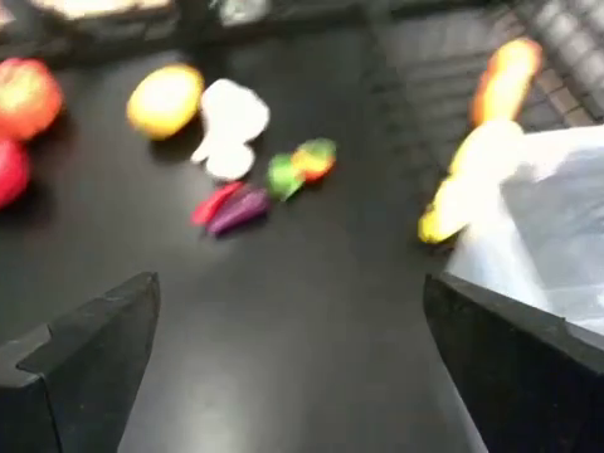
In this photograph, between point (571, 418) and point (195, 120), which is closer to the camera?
point (571, 418)

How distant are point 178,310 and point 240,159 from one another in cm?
14.4

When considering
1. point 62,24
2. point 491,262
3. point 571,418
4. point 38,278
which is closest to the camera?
point 571,418

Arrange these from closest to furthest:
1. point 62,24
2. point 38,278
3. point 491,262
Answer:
point 491,262 → point 38,278 → point 62,24

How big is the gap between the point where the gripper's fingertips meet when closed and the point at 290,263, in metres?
0.22

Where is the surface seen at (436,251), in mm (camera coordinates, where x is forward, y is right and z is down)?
(339, 106, 20)

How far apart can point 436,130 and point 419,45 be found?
0.13 metres

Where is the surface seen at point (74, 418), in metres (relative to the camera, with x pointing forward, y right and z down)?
(0.064, -0.037, 0.031)

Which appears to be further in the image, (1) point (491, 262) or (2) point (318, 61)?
(2) point (318, 61)

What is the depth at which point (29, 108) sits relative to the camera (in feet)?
1.25

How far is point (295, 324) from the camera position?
0.31 meters

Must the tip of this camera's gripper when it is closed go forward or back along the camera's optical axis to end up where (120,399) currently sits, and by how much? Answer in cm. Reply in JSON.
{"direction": "back", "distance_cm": 2.9}

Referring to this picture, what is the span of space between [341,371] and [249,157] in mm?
199

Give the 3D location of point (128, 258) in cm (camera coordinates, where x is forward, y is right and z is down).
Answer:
(33.5, -14.6, 2.7)

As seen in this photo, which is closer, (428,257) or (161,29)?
(428,257)

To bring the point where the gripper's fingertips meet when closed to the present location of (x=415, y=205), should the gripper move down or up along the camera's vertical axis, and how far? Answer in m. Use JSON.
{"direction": "up", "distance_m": 0.036}

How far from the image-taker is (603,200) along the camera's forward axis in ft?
0.79

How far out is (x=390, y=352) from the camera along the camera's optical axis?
0.974ft

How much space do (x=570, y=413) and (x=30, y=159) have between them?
1.538ft

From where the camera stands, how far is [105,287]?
0.32 meters

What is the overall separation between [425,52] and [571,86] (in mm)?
146

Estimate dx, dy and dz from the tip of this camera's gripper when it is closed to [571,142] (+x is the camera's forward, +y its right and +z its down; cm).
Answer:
(9.2, 12.5, -5.7)

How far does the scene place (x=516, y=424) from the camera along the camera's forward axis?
80 mm

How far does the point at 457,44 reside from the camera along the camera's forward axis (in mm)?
476

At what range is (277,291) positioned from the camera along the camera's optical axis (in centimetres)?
32.1

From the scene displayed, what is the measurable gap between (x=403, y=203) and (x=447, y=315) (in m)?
0.27

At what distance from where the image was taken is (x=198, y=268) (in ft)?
1.08
